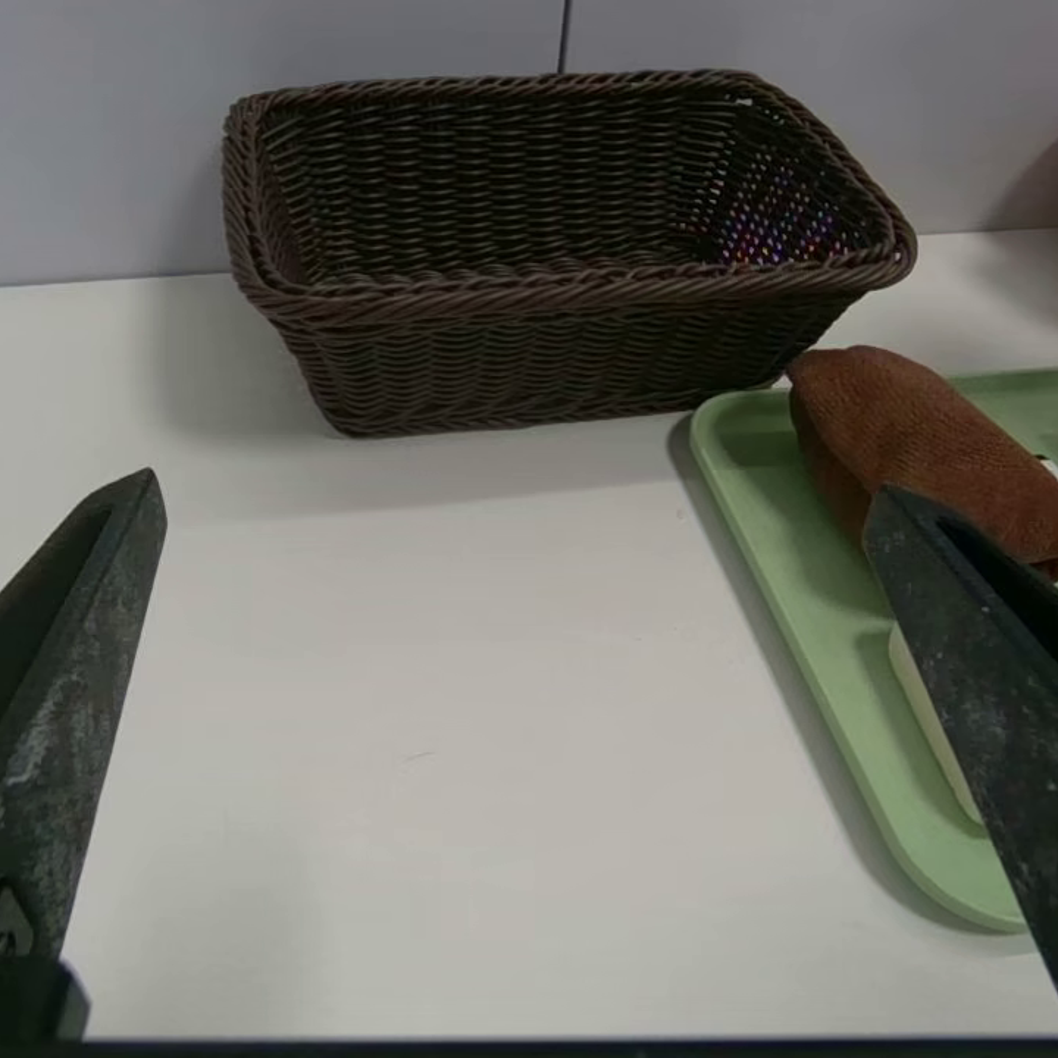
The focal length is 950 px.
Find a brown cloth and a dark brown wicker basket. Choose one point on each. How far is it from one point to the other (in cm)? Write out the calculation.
Brown cloth: pixel (894, 431), depth ≈ 37.8 cm
Dark brown wicker basket: pixel (554, 247), depth ≈ 56.2 cm
Offset across the image ≈ 17.2 cm
Depth offset = 56.2 − 37.8 = 18.4 cm
Total distance = √(offset across the image² + depth offset²) = √(17.2² + 18.4²) = 25.2 cm
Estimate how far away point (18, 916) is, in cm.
7.6
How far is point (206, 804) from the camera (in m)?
0.33
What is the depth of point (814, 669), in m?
0.35
